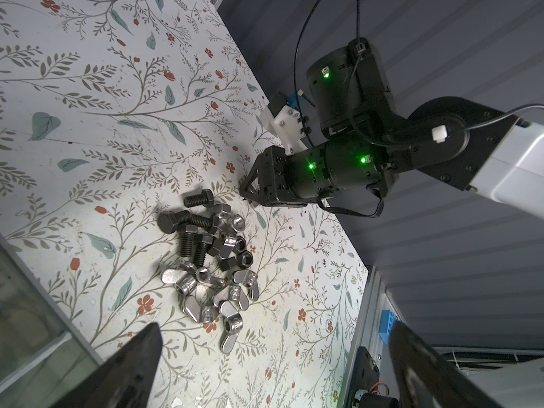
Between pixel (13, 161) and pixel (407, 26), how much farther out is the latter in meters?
0.184 metres
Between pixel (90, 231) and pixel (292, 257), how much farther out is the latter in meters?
0.185 metres
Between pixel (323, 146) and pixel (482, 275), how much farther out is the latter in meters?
0.223 metres
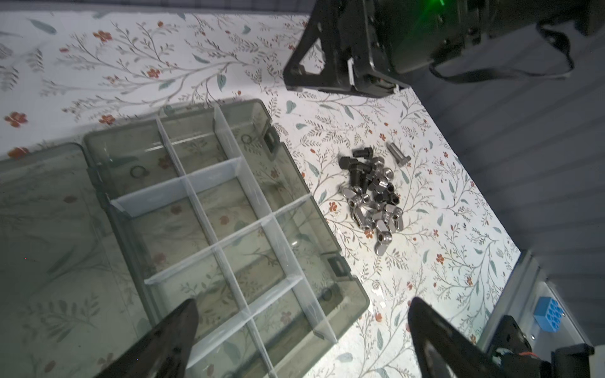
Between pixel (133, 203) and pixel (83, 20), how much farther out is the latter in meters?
0.080 metres
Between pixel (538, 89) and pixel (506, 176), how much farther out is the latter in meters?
0.085 metres
